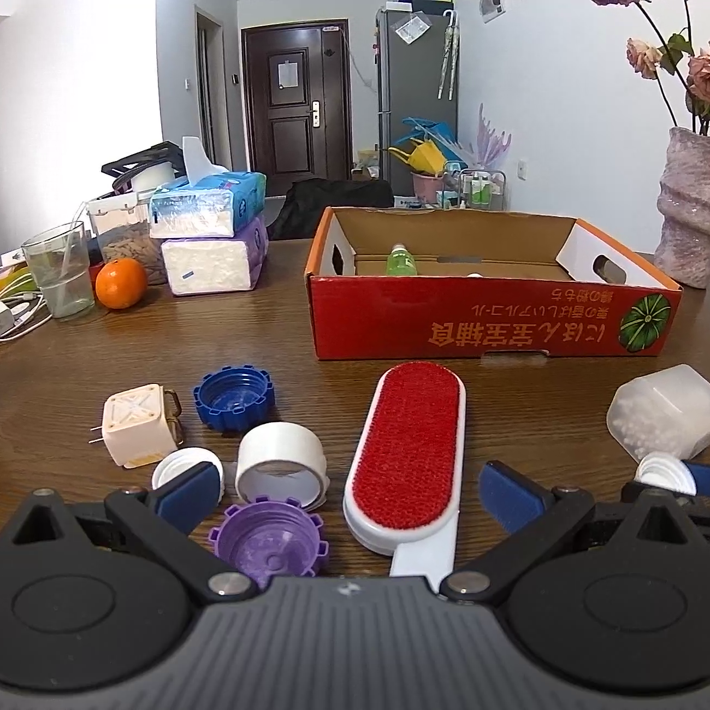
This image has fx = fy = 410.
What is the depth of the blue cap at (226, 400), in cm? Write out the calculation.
True size ~ 5.3 cm
Opposite edges: (195, 406), (274, 392)
Size in the image = sqrt((274 - 195)**2 + (406 - 392)**2) = 80 px
Distance from the camera = focal length * true size / size in the image = 410 * 5.3 / 80 = 27.2 cm
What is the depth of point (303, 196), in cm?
169.5
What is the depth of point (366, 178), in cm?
402.9
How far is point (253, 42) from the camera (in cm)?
344.4
